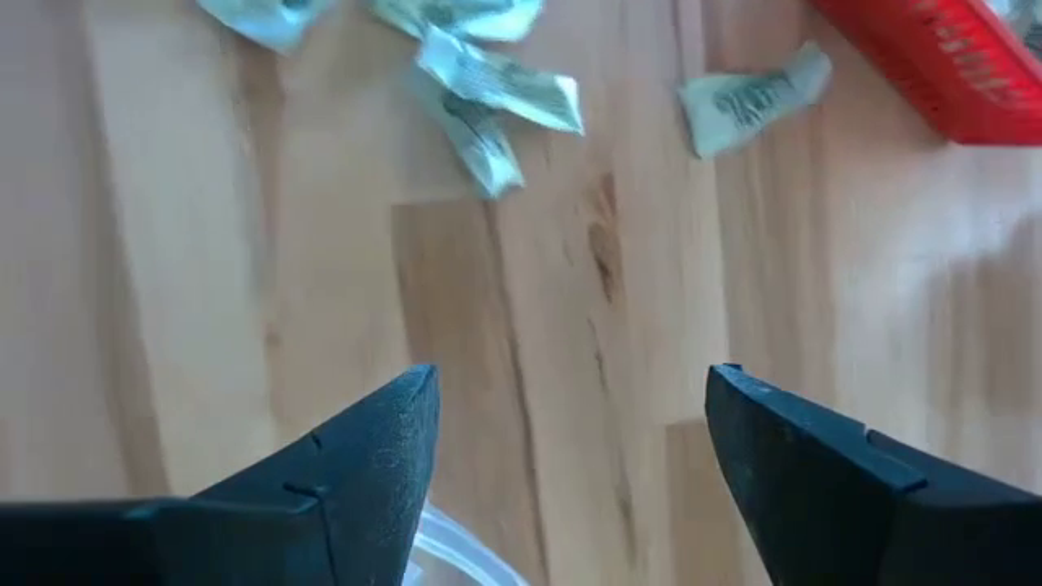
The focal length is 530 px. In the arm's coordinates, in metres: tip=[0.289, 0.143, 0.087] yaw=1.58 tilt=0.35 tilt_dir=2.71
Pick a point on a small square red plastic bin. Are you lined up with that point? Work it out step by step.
Small square red plastic bin: at (953, 57)
Spot straight below the gripper: (519, 332)
Error right in the picture ≈ 0.159 m
Error up in the picture ≈ 0.104 m
Picture right, in the arm's axes = (cos(yaw), sin(yaw)) = (cos(1.58), sin(1.58)) = (-0.009, 1.000)
Picture up, in the arm's axes = (-sin(yaw), cos(yaw)) = (-1.000, -0.009)
Move = error right × picture right + error up × picture up = 0.159 × (-0.009, 1.000) + 0.104 × (-1.000, -0.009) = (-0.105, 0.158) m
New position = tip + move = (0.289, 0.143) + (-0.105, 0.158) = (0.184, 0.301) m
Length of the move = √((-0.105)² + 0.158²) = 0.190 m
Lined up (within 0.02 m)? 0.190 ≥ 0.02, so no
